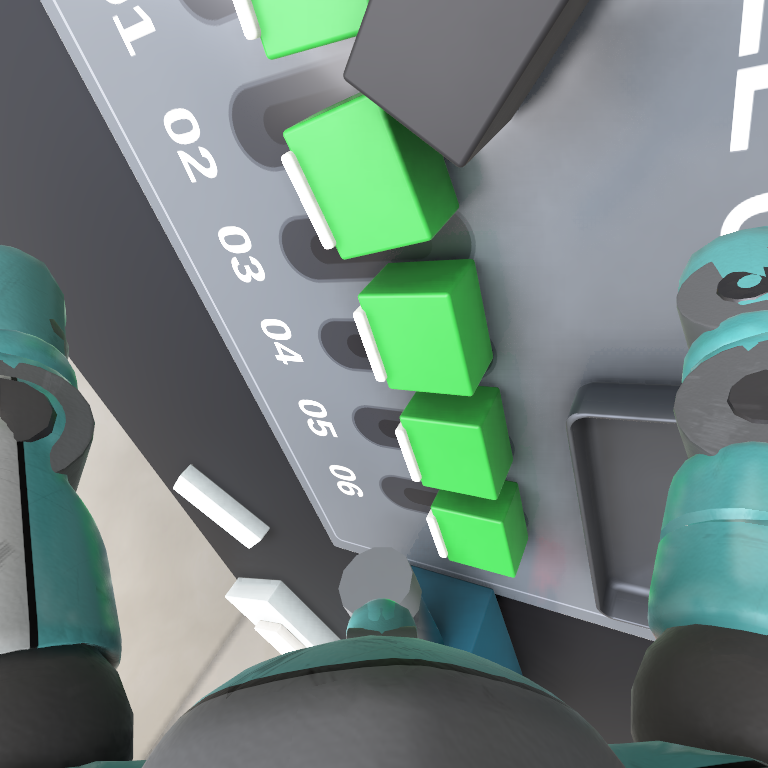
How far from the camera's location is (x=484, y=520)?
32.8 centimetres

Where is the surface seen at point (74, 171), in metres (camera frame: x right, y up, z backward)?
(-0.221, 0.152, -0.375)

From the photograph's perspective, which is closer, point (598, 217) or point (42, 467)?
point (42, 467)

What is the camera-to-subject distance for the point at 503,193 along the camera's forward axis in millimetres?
228

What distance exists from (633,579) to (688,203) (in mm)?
254

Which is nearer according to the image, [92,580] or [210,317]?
[92,580]

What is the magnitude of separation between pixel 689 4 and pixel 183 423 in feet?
1.714

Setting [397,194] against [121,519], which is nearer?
[397,194]

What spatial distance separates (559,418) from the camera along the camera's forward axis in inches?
11.57

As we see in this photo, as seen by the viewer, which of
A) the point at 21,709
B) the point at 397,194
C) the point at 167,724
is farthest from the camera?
the point at 167,724

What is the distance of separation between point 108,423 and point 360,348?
183.0 centimetres

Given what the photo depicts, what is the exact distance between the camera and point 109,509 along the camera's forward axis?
1904mm

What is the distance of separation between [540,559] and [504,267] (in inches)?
9.38

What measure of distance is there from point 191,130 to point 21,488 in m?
0.275

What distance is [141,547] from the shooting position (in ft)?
6.649

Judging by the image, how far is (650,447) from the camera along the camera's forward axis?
0.274 m

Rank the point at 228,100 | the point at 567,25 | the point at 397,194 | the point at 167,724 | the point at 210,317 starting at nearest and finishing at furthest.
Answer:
the point at 567,25, the point at 397,194, the point at 228,100, the point at 210,317, the point at 167,724

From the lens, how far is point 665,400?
0.238 metres

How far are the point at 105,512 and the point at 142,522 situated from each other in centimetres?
16.5

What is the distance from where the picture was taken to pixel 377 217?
8.79 inches

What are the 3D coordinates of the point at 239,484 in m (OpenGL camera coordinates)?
(-0.162, -0.113, -0.588)

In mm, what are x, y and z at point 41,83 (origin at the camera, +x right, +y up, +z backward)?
(-218, 191, -334)

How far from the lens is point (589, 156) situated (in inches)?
8.00
